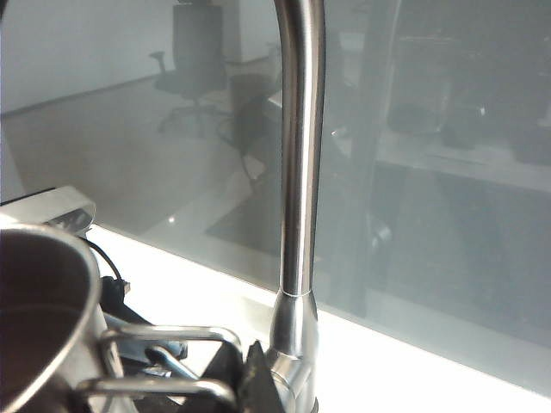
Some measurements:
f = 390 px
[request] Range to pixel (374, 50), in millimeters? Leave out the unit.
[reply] 258
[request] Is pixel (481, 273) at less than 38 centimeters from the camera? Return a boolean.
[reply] True
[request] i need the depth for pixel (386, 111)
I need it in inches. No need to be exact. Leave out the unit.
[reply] 11
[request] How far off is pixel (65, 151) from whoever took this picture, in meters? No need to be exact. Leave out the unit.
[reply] 0.46
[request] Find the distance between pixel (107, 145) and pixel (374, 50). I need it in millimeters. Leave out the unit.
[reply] 302
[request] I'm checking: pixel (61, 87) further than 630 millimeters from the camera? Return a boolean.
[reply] False
